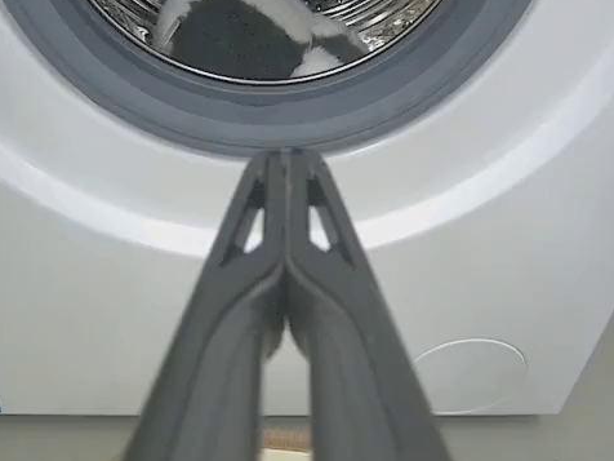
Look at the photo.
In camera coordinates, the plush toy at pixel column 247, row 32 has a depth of 0.523 metres.
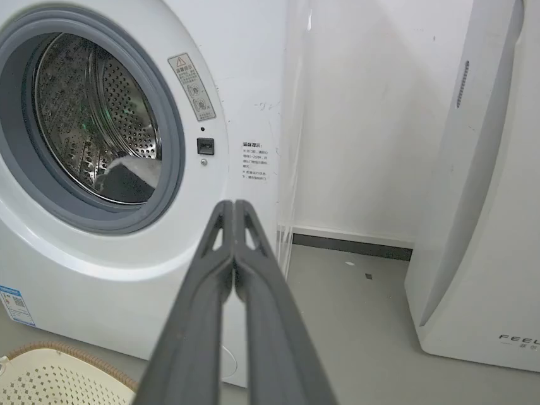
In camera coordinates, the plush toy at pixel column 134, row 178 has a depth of 0.608 metres.
